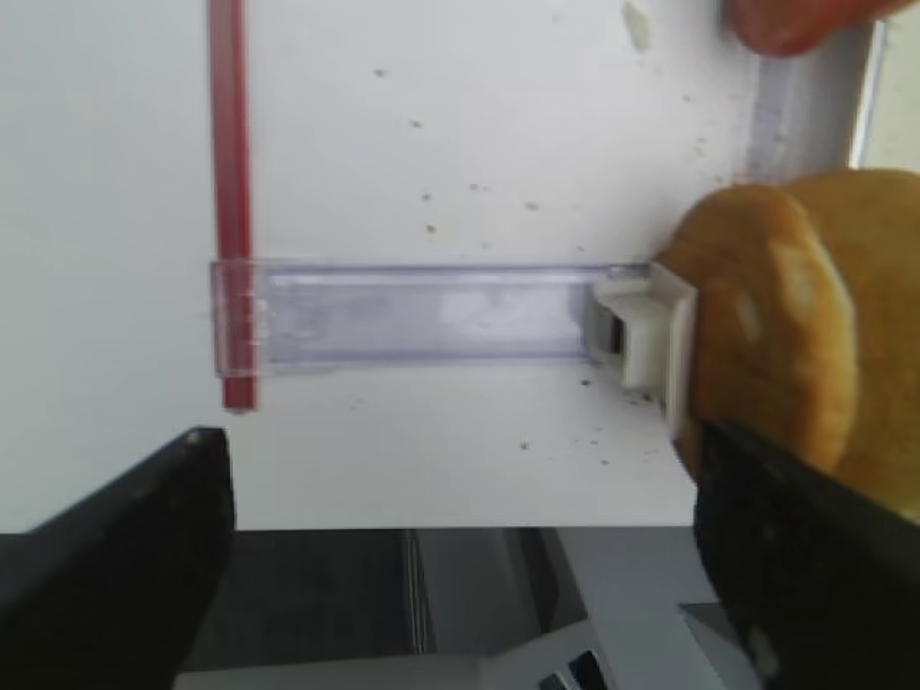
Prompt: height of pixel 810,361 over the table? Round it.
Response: ~9 cm

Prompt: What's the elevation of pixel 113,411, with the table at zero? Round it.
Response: ~0 cm

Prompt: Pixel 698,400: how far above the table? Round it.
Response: ~5 cm

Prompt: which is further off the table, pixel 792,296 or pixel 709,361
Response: Pixel 792,296

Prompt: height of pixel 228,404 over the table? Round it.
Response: ~0 cm

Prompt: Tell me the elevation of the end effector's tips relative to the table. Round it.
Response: ~12 cm

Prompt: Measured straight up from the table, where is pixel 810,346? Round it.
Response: ~9 cm

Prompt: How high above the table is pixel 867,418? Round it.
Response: ~9 cm

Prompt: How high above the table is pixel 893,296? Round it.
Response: ~8 cm

